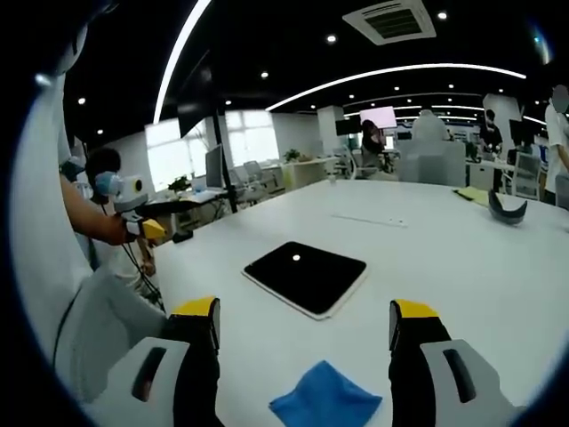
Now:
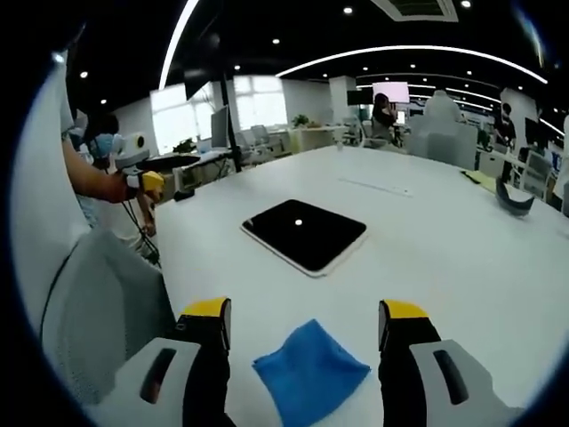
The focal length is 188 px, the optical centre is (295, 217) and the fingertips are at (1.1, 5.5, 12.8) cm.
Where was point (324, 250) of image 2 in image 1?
[327, 292]
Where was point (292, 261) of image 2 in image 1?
[295, 305]
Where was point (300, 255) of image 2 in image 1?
[303, 299]
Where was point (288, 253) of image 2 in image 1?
[291, 297]
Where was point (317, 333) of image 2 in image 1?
[328, 372]
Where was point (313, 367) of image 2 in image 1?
[326, 405]
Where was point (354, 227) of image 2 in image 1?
[354, 266]
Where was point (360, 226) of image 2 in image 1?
[360, 264]
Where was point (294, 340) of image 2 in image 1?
[306, 381]
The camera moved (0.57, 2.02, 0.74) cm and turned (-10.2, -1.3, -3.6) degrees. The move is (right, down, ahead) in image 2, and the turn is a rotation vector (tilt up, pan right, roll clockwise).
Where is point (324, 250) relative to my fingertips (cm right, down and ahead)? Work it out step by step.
In image 1: (327, 292)
Lens distortion: small
With the camera's turn undone = (327, 292) rotated by (10.2, 1.3, 3.6) degrees = (326, 257)
Shift in y = 257 - 250 = 7 px, too small to triangulate
Depth by eye ≈ 30.2 cm
Right of the camera = (x - centre x) × depth / focal length = (324 - 295) × 30.2 / 188 = 4.7 cm
Down from the camera = (y - centre y) × depth / focal length = (250 - 217) × 30.2 / 188 = 5.3 cm
Offset = (right, down, depth) - fingertips = (4.7, 5.3, 30.2) - (1.1, 5.5, 12.8) = (3.6, -0.2, 17.4) cm
Between the fingers? no
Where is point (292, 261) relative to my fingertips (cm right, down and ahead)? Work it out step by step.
In image 1: (295, 305)
Lens distortion: small
With the camera's turn undone = (295, 305) rotated by (10.2, 1.3, 3.6) degrees = (295, 267)
Shift in y = 267 - 261 = 6 px, too small to triangulate
Depth by eye ≈ 29.0 cm
Right of the camera ≈ -0.6 cm
Down from the camera ≈ 6.9 cm
Offset = (right, down, depth) - fingertips = (-0.6, 6.9, 29.0) - (1.1, 5.5, 12.8) = (-1.7, 1.4, 16.2) cm
Between the fingers? no
